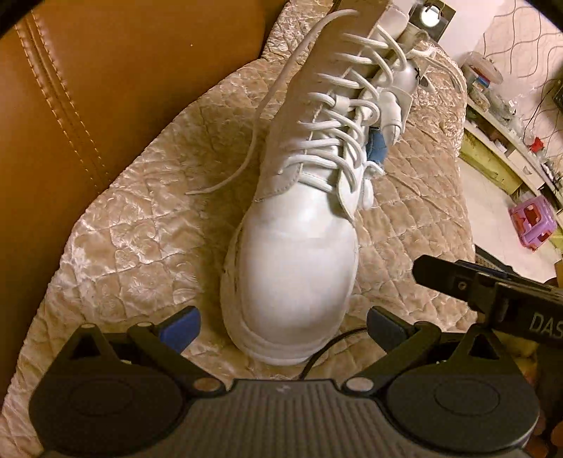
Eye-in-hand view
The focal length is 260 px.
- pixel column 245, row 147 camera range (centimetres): 29.6
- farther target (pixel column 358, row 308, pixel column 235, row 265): pixel column 358, row 308
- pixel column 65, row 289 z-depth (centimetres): 16.5
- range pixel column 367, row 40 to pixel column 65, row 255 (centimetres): 28.4
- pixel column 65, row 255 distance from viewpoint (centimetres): 17.5
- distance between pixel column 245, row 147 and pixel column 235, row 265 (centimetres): 17.9
